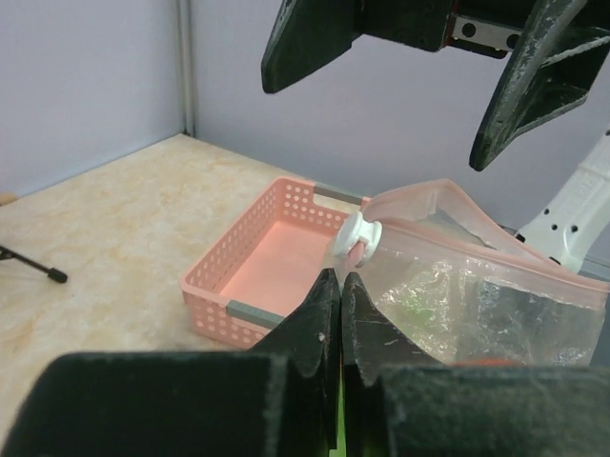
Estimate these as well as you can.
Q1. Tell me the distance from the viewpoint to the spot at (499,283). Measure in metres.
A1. 0.188 metres or so.

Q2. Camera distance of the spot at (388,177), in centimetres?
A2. It's roughly 83.9 centimetres from the lens.

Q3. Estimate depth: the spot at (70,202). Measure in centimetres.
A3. Its depth is about 70.2 centimetres.

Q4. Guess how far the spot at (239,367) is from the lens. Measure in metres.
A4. It's 0.034 metres away.

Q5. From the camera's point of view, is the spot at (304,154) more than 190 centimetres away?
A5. No.

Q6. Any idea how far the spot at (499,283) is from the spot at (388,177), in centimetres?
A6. 66.9 centimetres or so.

